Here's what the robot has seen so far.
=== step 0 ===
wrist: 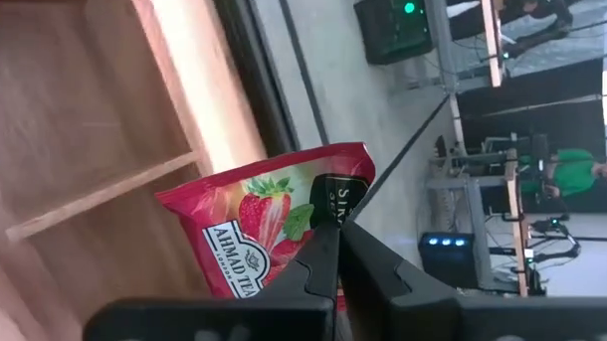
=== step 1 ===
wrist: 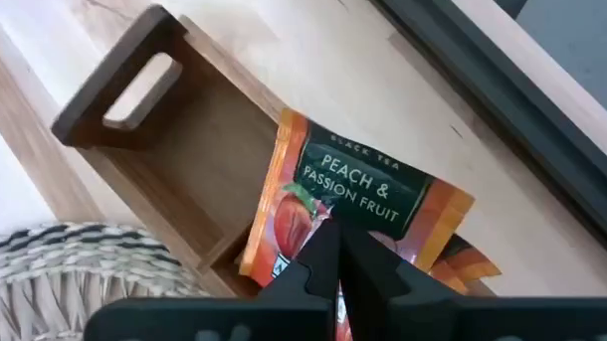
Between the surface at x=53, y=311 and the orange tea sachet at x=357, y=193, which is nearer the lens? the orange tea sachet at x=357, y=193
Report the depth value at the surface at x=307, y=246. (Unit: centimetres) around 8.3 cm
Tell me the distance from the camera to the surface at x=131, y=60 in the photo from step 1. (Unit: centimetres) around 12.8 cm
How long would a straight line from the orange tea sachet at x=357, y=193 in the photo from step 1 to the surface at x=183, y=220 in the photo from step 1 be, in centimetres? around 8.5 cm
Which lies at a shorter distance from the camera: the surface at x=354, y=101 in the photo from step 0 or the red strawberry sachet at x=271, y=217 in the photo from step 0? the red strawberry sachet at x=271, y=217 in the photo from step 0
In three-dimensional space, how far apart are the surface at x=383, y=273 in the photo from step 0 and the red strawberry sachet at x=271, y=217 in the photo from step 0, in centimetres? around 4.6 cm
